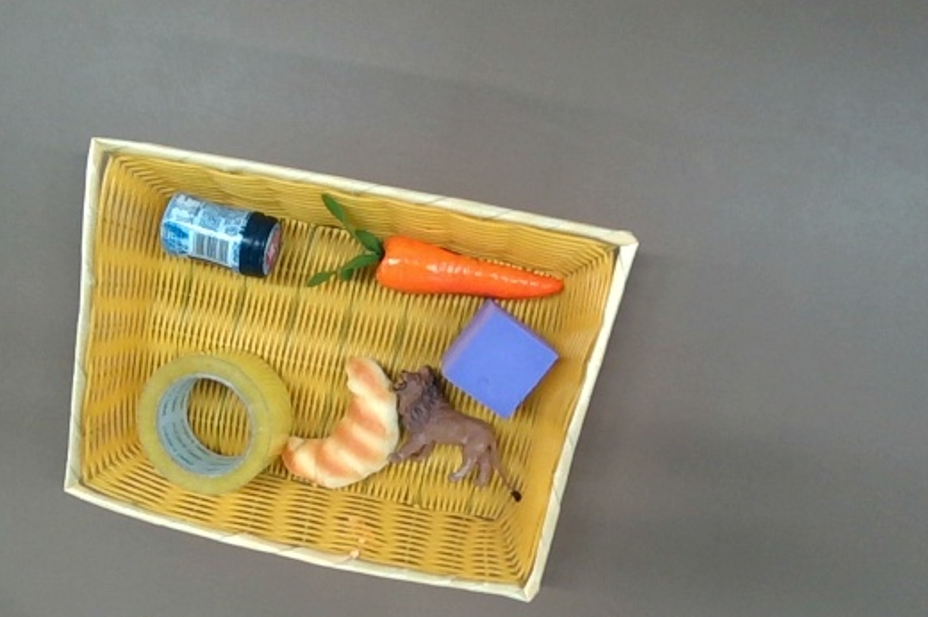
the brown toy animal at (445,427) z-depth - 55 centimetres
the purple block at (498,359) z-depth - 51 centimetres
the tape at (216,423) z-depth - 60 centimetres
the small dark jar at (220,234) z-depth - 51 centimetres
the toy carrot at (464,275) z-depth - 53 centimetres
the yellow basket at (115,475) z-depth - 58 centimetres
